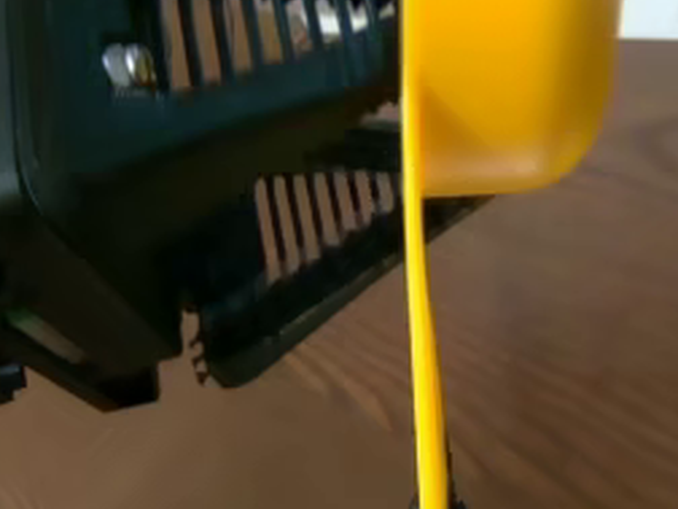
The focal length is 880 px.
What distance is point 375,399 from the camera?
499 mm

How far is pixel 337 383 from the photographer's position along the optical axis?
0.527 meters

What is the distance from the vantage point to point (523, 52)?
0.119m

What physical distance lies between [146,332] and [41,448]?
54.1 centimetres

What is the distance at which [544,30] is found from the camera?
11.8cm

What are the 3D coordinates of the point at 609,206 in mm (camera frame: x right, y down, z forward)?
(164, -29, 516)

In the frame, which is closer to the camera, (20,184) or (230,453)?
(20,184)

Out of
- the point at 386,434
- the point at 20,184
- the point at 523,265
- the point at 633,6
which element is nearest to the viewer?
the point at 20,184

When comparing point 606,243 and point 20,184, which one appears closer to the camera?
point 20,184

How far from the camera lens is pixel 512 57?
0.393 ft

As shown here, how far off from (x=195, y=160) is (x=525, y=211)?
0.452 metres

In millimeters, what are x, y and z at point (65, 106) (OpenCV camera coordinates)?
(-35, -19, 120)

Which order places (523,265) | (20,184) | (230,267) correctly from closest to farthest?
(20,184)
(230,267)
(523,265)

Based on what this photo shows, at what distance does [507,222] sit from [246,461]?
0.220m

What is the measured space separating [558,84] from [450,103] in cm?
1.5

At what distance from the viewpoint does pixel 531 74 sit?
121mm

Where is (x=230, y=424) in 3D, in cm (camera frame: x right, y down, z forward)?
(-6.7, 10.7, 55.4)

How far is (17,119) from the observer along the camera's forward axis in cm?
12.0

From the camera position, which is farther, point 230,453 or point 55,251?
point 230,453

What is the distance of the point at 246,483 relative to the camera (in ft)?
1.659

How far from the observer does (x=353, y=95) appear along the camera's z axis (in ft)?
0.435

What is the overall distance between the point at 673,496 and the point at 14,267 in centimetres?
31.4

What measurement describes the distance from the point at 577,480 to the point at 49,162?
0.330 meters
